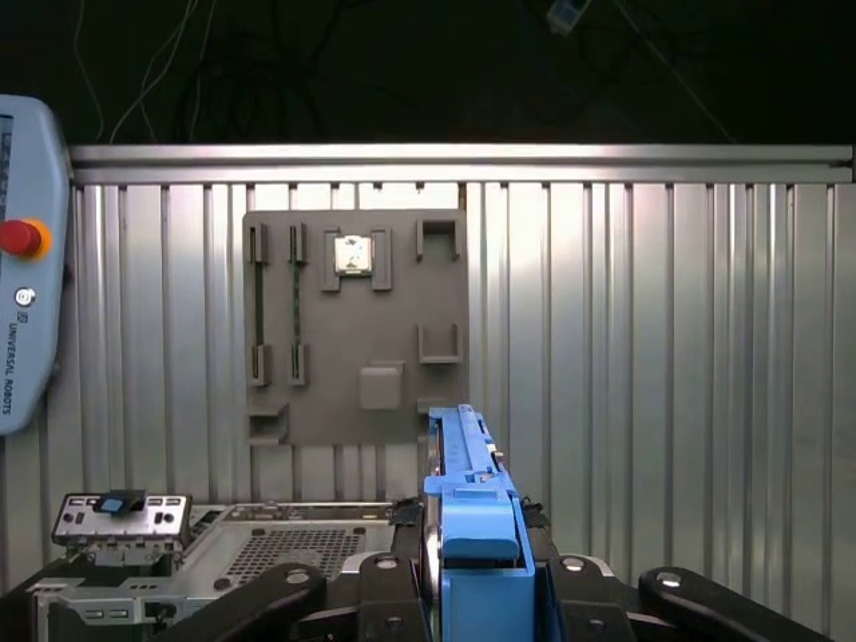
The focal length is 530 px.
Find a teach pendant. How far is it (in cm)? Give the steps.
Position in the image: (20, 308)
Edges: (34, 100), (34, 412)
Size in the image = 412 - 100 = 312 px
True size: about 27.2 cm
Distance from the camera = focal length * true size / size in the image = 530 * 27.2 / 312 = 46.2 cm
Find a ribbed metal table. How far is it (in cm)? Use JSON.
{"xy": [668, 373], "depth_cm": 50.7}
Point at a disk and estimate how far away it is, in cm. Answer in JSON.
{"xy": [467, 503], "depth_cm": 12.4}
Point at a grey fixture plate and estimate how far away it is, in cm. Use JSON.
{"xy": [355, 328], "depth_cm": 48.7}
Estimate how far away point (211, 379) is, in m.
0.497
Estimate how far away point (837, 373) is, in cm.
51.2
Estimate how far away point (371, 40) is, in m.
1.305
